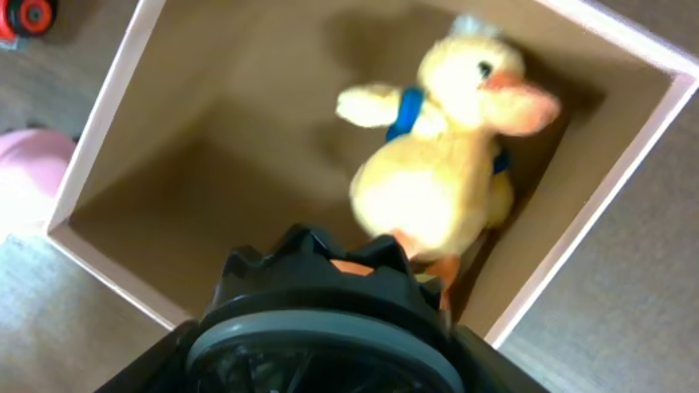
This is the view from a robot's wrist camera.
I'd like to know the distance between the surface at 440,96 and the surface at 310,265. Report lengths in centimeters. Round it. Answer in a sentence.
The surface at 310,265 lies at a distance from the surface at 440,96 of about 14 cm.
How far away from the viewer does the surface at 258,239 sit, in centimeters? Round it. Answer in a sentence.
The surface at 258,239 appears at a camera distance of 28 cm.
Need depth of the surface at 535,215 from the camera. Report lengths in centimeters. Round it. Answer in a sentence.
In camera coordinates, the surface at 535,215 has a depth of 20 cm.
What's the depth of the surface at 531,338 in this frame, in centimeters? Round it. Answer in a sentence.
The estimated depth of the surface at 531,338 from the camera is 26 cm.
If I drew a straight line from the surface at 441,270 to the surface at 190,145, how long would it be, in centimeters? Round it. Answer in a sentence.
In the real scene, the surface at 441,270 and the surface at 190,145 are separated by 17 cm, point to point.
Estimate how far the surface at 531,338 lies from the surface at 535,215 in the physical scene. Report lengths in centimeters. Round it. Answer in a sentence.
The Euclidean distance from the surface at 535,215 to the surface at 531,338 measures 10 cm.
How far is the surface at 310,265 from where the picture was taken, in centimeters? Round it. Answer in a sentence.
The surface at 310,265 has a depth from the camera of 8 cm.
